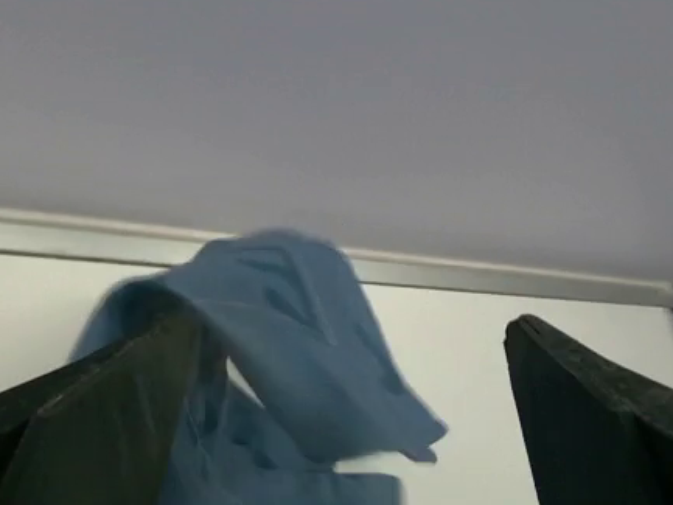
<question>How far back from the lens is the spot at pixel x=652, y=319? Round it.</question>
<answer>Depth: 0.66 m.</answer>
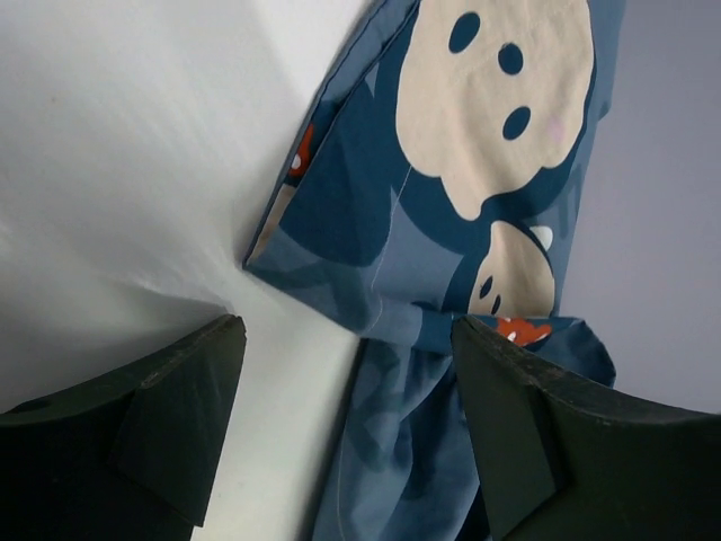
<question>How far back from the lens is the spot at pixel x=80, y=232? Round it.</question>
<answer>Depth: 0.10 m.</answer>
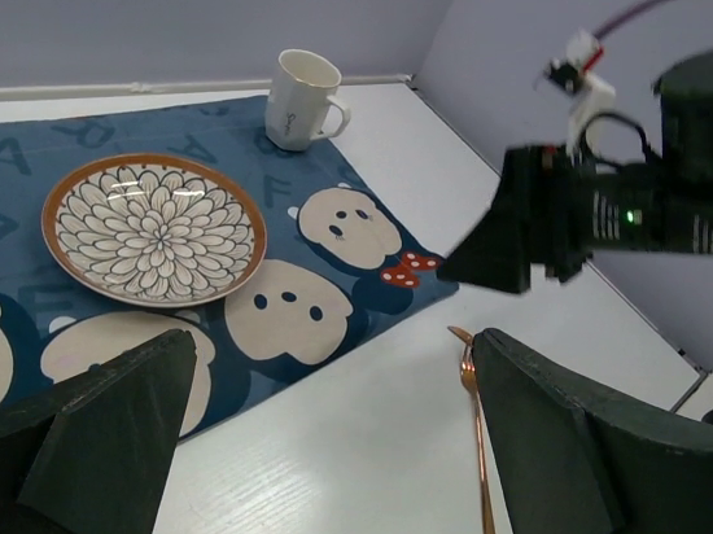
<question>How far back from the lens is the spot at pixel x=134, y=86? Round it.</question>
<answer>Depth: 0.68 m.</answer>
